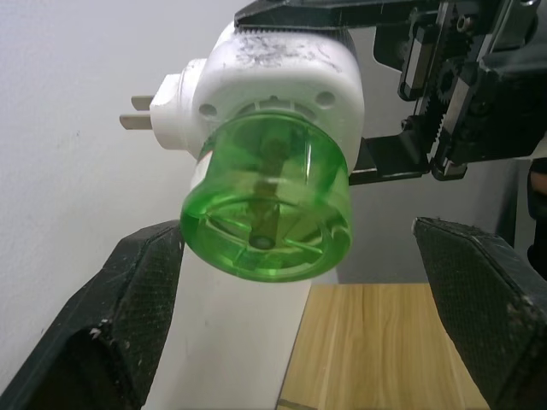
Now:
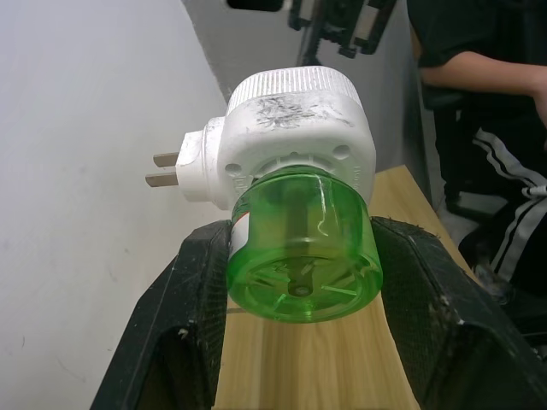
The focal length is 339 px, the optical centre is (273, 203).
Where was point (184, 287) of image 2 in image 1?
on the gripper
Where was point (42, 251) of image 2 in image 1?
hidden
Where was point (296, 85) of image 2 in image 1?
moved
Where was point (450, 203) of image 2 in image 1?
hidden
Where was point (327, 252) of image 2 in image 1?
moved
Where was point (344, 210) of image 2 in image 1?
on the gripper
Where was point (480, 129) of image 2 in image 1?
out of view
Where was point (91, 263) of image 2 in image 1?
hidden
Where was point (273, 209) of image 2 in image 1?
moved
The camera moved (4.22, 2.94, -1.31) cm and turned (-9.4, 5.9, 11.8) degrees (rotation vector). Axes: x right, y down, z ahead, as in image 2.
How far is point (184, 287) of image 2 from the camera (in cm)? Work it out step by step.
Same point in image 1: it moves with the camera, so can't triangulate
Depth ≈ 6.7 cm
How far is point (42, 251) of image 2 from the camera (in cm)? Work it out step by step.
Same point in image 1: hidden, so can't triangulate
Depth ≈ 24.0 cm
